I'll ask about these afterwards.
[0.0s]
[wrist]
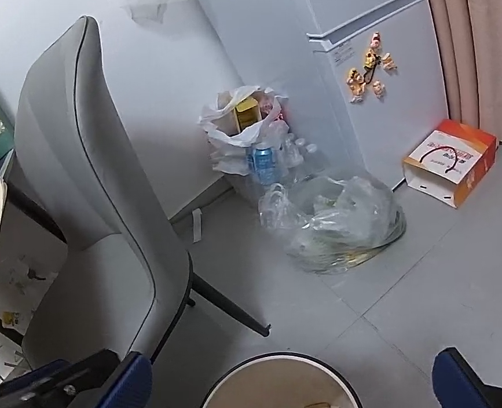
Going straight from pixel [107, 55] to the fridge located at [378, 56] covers 820 mm.
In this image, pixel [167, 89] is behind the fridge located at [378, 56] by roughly 351 mm.
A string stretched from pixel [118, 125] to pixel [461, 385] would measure 577 mm.
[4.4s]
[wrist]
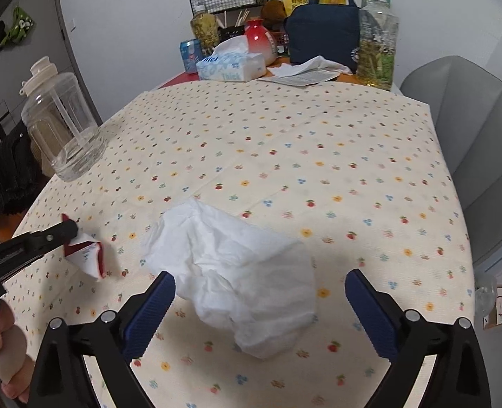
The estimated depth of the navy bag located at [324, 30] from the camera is 365 mm.
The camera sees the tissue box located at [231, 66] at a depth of 382 mm.
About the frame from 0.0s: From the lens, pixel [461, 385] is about 76 mm away.
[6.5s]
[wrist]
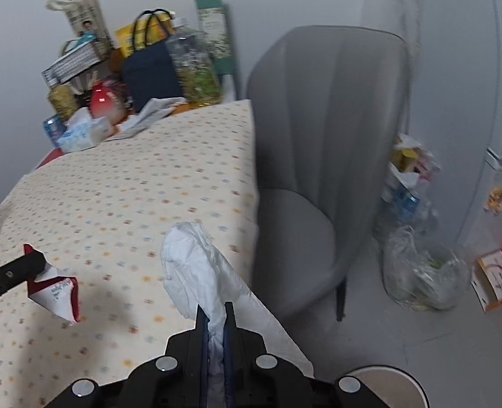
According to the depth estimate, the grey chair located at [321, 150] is 654 mm from the camera.
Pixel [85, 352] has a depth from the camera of 186 mm.
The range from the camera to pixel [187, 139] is 476 mm.
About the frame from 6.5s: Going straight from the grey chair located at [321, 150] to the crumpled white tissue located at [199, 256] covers 596 mm.
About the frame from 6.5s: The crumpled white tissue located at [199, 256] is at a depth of 116 mm.
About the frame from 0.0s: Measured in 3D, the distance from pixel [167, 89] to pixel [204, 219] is 541 mm.
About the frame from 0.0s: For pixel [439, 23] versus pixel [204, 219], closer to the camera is pixel [439, 23].
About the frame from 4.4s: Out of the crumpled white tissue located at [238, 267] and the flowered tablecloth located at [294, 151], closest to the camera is the crumpled white tissue.
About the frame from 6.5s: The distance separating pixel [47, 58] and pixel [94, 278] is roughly 1126 mm.
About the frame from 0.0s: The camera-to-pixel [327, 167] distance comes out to 1103 mm.
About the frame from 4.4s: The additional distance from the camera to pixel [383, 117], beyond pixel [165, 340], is 148 mm.
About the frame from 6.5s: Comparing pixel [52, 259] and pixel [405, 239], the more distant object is pixel [405, 239].
